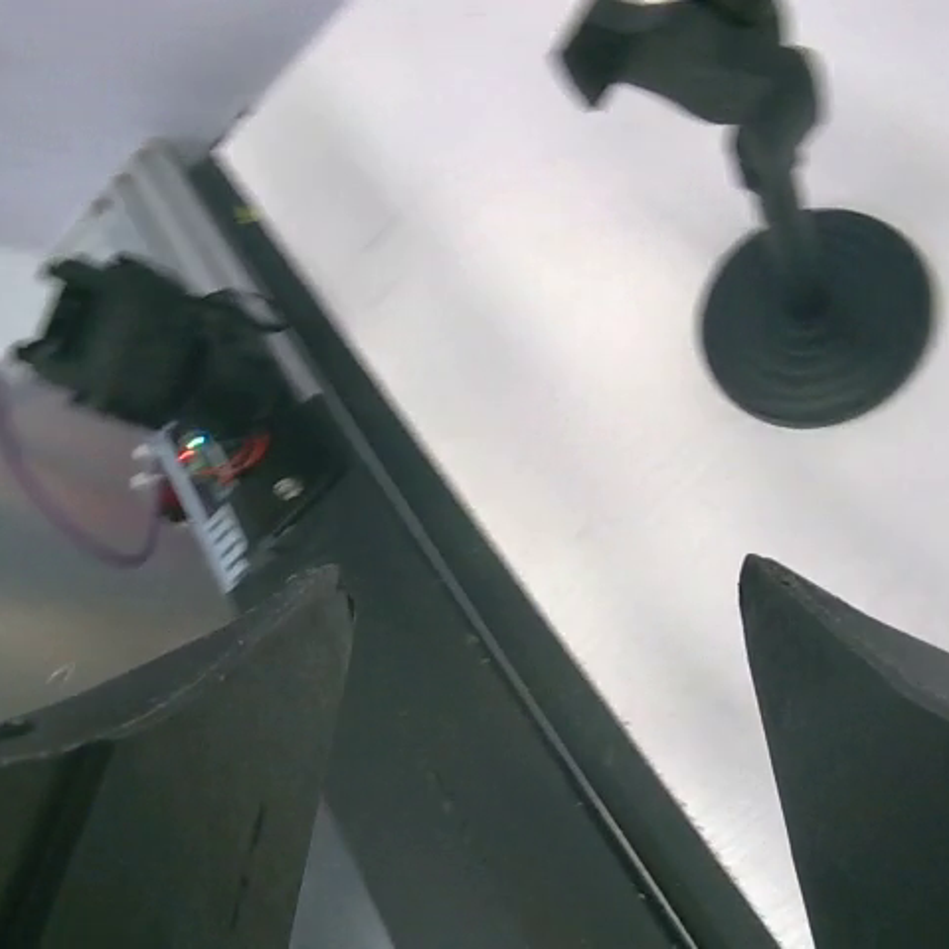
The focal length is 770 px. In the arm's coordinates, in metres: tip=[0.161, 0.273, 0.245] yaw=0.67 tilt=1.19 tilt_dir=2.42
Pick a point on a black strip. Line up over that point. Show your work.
Black strip: pixel (704, 900)
Spot straight below the gripper: (754, 646)
Gap right in the image ≈ -0.030 m
Gap up in the image ≈ -0.110 m
Image right, in the arm's axes = (cos(yaw), sin(yaw)) = (cos(0.67), sin(0.67)) = (0.784, 0.621)
Image up, in the arm's axes = (-sin(yaw), cos(yaw)) = (-0.621, 0.784)
Move = gap right × image right + gap up × image up = -0.030 × (0.784, 0.621) + (-0.110) × (-0.621, 0.784) = (0.045, -0.105) m
New position = tip + move = (0.161, 0.273) + (0.045, -0.105) = (0.206, 0.168) m
Length of the move = √(0.045² + (-0.105)²) = 0.114 m
Lined up before moving (within 0.02 m)? 0.114 ≥ 0.02, so no
